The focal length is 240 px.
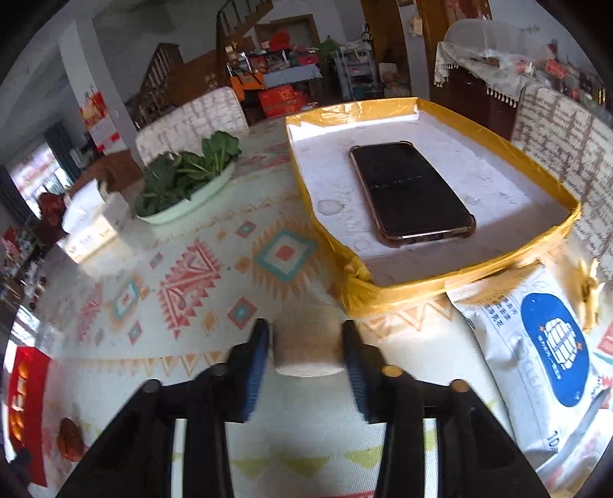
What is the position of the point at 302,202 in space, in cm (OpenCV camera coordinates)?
(-0.1, -6.0, 22.3)

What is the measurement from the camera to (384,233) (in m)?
0.154

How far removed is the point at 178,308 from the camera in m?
0.174

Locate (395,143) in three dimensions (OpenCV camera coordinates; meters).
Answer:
(0.110, -0.144, 0.236)

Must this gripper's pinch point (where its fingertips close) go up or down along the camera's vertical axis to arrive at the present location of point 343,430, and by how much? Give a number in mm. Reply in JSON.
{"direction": "down", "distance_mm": 47}

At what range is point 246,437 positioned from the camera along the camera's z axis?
0.102m

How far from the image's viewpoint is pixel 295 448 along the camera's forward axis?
0.094m

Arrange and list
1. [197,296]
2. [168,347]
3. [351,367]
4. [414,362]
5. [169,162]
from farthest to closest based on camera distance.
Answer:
[169,162] → [197,296] → [168,347] → [414,362] → [351,367]

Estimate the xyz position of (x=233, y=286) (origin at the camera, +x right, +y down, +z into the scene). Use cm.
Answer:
(-5.4, 1.7, 17.5)

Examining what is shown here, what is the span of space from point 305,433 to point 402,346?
0.071m

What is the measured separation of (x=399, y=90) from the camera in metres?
2.232

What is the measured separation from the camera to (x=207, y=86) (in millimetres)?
2588

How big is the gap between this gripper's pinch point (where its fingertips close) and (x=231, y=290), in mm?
72

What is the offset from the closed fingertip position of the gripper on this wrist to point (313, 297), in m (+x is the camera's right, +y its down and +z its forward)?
(0.006, -0.015, 0.023)

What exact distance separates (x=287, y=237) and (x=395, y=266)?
0.091 metres

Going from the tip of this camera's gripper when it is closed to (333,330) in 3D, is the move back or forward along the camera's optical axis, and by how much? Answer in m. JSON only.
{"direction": "back", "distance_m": 0.020}

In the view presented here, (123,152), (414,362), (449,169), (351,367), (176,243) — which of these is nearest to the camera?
(351,367)

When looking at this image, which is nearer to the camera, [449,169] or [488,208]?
[488,208]

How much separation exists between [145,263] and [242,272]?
0.146m

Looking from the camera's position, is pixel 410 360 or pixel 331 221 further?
pixel 331 221

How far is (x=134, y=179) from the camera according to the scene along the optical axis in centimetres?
69.3

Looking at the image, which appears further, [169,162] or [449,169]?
[169,162]

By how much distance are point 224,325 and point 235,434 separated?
0.075 meters

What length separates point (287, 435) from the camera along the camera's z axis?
10.0 cm

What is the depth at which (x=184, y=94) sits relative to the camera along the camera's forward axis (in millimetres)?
2656

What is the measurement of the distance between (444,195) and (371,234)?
0.245ft

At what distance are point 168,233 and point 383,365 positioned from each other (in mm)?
276
